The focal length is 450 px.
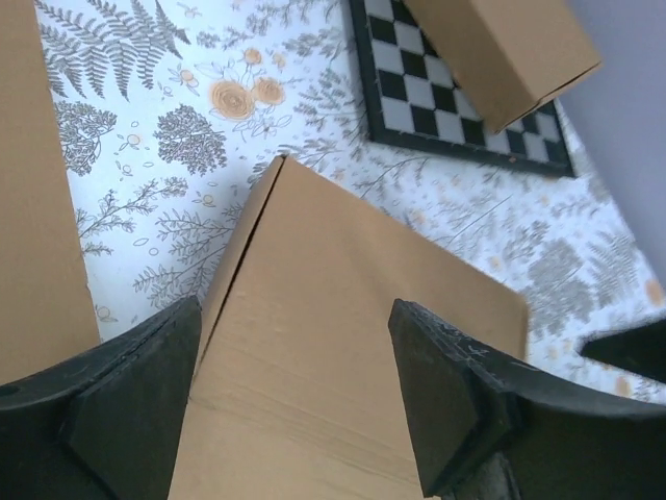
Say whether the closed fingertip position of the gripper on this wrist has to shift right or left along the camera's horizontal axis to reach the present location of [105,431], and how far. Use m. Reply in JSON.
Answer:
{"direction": "left", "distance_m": 0.028}

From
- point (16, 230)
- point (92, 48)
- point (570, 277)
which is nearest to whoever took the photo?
point (16, 230)

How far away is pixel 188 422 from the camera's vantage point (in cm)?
24.1

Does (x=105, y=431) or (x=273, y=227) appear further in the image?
(x=273, y=227)

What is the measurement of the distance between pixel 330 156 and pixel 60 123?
227mm

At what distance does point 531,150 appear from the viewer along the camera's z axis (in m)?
0.563

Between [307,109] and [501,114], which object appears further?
[501,114]

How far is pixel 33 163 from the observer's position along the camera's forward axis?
0.941 feet

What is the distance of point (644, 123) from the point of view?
0.626 m

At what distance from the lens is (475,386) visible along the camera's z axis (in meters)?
0.081

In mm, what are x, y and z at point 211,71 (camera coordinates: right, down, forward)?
(-108, -158, 390)

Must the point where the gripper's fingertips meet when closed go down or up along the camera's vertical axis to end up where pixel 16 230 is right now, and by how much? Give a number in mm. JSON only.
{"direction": "up", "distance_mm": 33}

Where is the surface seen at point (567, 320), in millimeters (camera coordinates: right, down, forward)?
(271, 82, 534)

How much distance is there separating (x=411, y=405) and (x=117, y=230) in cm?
26.2

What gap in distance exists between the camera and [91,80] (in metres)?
0.332

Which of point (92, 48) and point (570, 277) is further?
point (570, 277)

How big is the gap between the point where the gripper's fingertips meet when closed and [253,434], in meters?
0.142

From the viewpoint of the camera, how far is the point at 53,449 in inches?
2.36

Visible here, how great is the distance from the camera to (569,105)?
0.683m

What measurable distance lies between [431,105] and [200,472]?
41.7 centimetres

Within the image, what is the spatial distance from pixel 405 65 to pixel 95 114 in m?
0.322

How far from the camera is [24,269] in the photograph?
0.267 m

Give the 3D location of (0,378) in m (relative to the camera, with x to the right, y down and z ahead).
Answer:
(-0.196, 0.076, 0.248)

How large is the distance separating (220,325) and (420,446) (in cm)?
17.6

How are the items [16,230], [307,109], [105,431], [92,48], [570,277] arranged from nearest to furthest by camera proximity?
[105,431]
[16,230]
[92,48]
[307,109]
[570,277]

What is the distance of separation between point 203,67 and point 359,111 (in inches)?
6.39

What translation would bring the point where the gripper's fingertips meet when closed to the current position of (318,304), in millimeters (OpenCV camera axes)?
(2, 17, 155)
